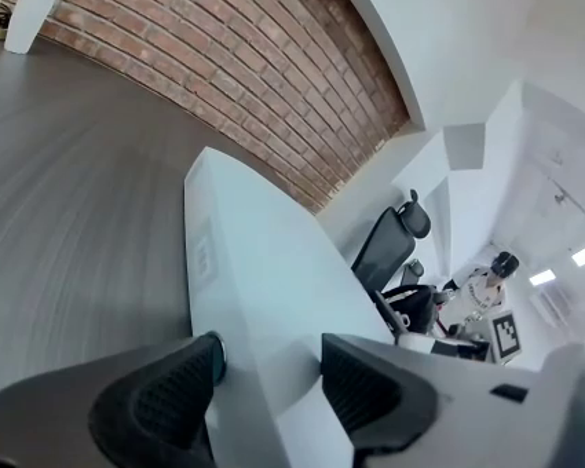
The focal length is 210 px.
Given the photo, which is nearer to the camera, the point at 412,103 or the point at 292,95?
the point at 292,95

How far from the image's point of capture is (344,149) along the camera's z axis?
100.6 cm

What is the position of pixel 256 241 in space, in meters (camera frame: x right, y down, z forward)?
(-0.024, 0.005, 0.137)

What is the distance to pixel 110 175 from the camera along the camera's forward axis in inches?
6.64

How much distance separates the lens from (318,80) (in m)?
0.715

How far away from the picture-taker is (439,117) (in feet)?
2.970

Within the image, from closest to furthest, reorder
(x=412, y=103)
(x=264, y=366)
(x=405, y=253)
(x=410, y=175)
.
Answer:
(x=264, y=366)
(x=412, y=103)
(x=410, y=175)
(x=405, y=253)

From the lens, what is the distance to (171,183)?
243mm

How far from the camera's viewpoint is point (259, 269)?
12.3 cm

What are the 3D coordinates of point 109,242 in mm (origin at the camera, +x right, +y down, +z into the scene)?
(-139, 7, 124)

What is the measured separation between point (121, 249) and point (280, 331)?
0.436 ft

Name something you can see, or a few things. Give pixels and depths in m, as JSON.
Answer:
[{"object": "folder", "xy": [255, 274], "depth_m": 0.118}]

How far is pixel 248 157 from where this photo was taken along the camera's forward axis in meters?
0.739

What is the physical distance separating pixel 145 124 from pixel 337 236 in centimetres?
100.6

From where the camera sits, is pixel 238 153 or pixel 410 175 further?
pixel 410 175

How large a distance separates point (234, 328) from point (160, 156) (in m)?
0.298

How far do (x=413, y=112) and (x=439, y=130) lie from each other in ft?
0.548

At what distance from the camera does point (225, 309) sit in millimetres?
104
